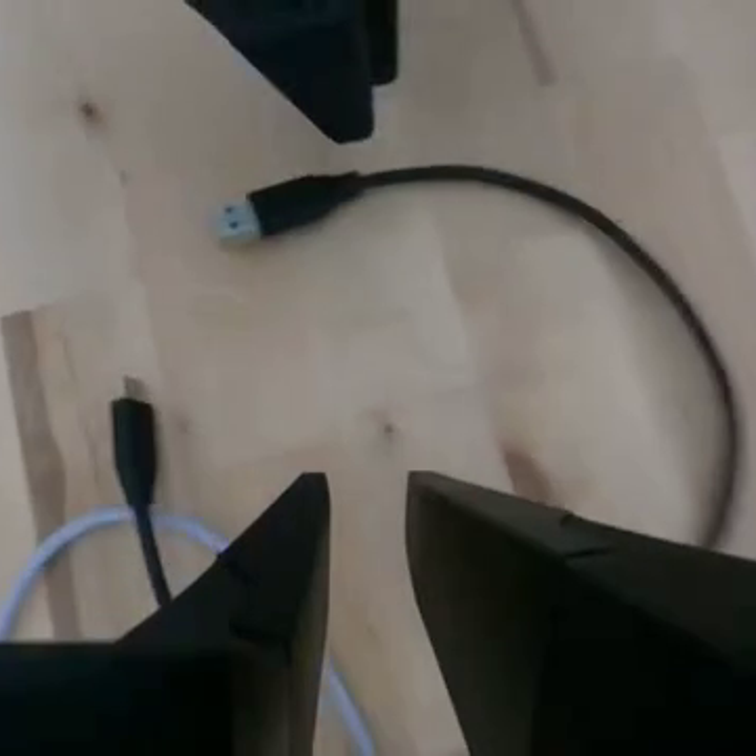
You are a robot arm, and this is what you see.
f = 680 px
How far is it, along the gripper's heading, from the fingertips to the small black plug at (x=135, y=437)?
~7.5 cm.
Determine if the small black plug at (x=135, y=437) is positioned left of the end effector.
Yes.
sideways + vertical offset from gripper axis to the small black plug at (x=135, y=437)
5.6 cm left / 2.5 cm down.
